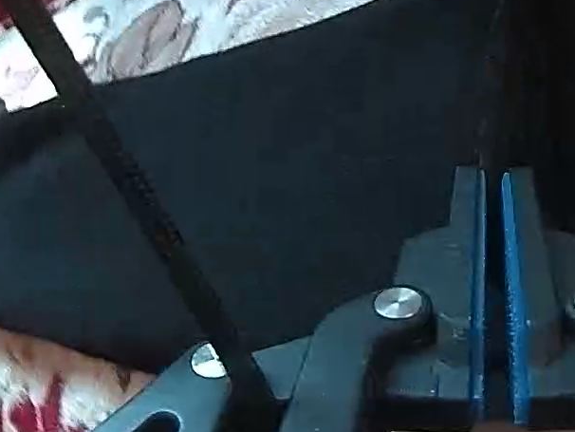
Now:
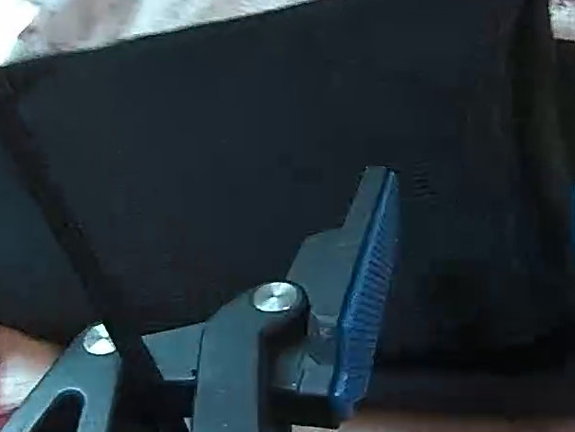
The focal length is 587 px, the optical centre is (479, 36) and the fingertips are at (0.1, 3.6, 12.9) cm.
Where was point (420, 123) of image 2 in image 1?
[488, 122]
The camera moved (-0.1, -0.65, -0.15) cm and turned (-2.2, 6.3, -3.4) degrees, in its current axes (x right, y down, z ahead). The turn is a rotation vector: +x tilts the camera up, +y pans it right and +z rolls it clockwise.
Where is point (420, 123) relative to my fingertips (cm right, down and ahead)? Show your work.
In image 1: (488, 122)
Lens distortion: small
With the camera's turn undone = (488, 122) rotated by (2.2, -6.3, 3.4) degrees = (419, 98)
Shift in y = 98 − 123 = -25 px
Pixels from centre = 98 − 36 = 62 px
Depth = (focal length × move down − pixels from centre × move ahead) / shift = (587 × (-0.65) − 62 × (-0.15)) / (-25) = (-381.55 − (-9.3)) / (-25) = -372.25 / (-25) = 14.9 cm
Right of the camera = (x − centre x) × depth / focal length = (420 − 479) × 14.9 / 587 = -1.5 cm
Down from the camera = (y − centre y) × depth / focal length = (123 − 36) × 14.9 / 587 = 2.2 cm
From the fingertips = (right, down, depth) − fingertips = (-1.5, 2.2, 14.9) − (0.1, 3.6, 12.9) = (-1.6, -1.4, 2.0) cm
Between the fingers? no
